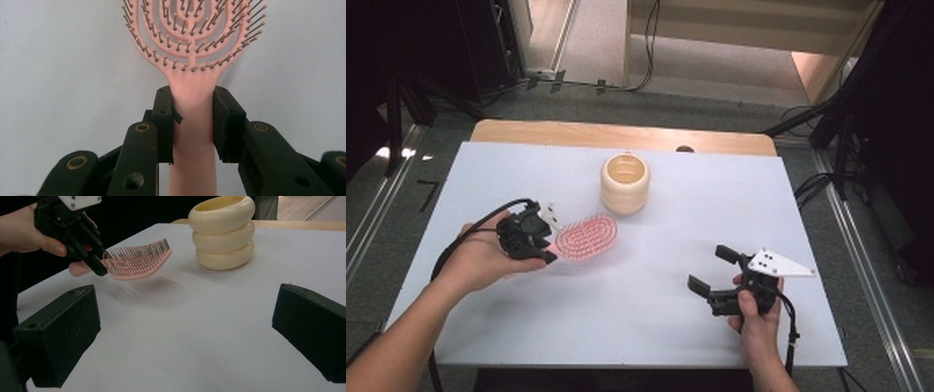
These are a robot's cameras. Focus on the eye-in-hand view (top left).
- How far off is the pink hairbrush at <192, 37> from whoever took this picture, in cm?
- It's 8.8 cm away.
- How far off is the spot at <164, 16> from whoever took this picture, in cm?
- It's 8.6 cm away.
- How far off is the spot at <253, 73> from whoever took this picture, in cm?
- It's 14.5 cm away.
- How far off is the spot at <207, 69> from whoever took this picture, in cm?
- It's 9.1 cm away.
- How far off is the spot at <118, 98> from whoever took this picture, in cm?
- It's 15.0 cm away.
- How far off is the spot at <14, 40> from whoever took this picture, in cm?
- It's 15.4 cm away.
